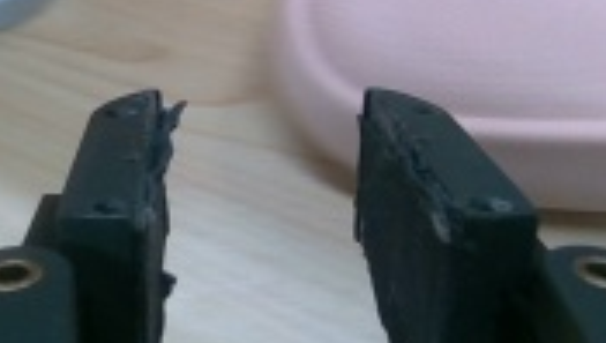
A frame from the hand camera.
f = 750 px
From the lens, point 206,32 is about 22.2 cm away.
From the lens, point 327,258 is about 18.7 cm away.
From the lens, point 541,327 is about 7.6 cm away.
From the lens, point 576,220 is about 18.9 cm away.
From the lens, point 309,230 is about 19.0 cm away.
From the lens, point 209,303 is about 18.2 cm away.
